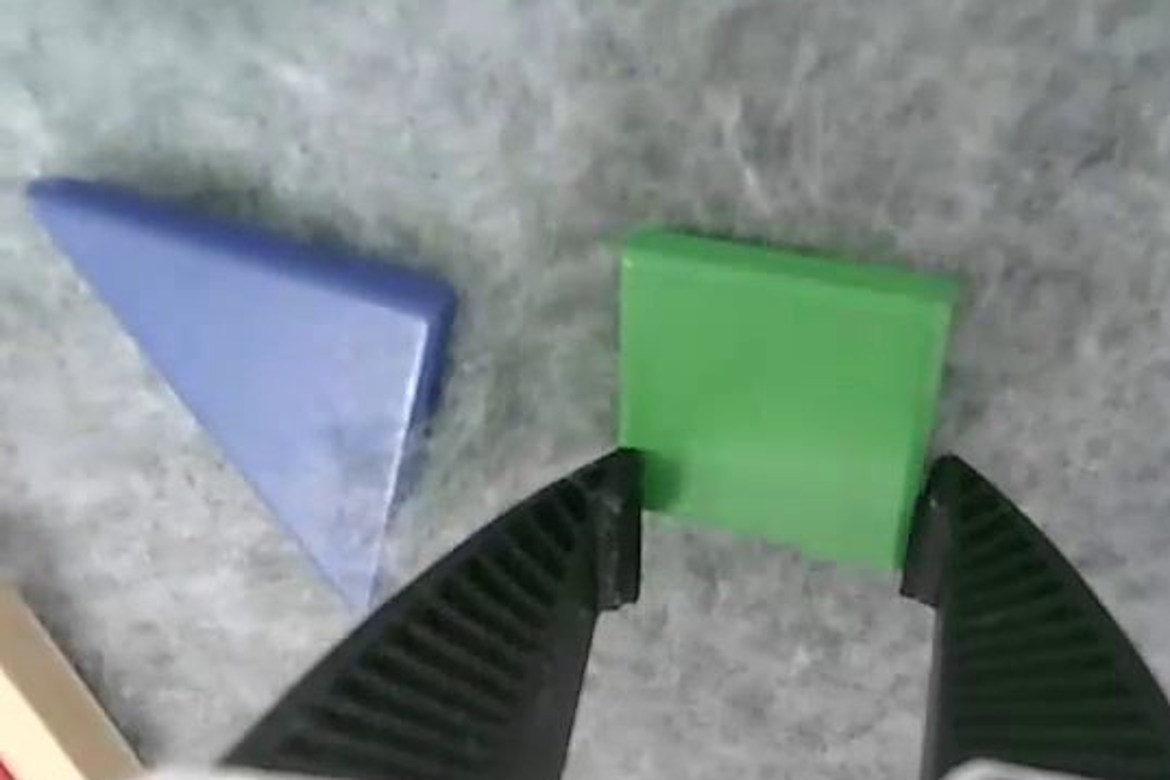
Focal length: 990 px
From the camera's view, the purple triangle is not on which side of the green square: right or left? Right.
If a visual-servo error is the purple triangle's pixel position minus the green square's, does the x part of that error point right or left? Left.
